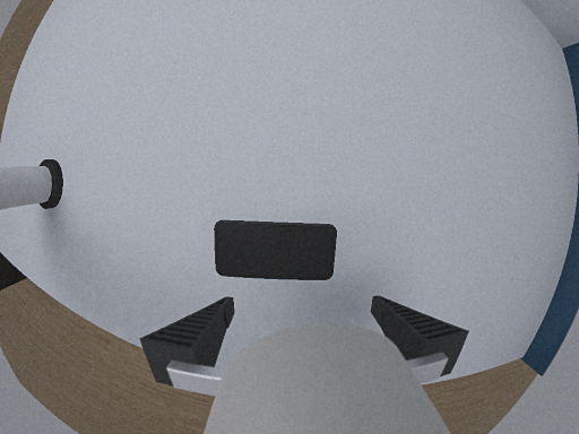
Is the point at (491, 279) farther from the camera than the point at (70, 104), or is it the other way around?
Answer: The point at (491, 279)
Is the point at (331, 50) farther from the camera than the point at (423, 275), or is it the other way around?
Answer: The point at (423, 275)
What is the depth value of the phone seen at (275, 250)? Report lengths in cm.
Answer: ~27.6 cm
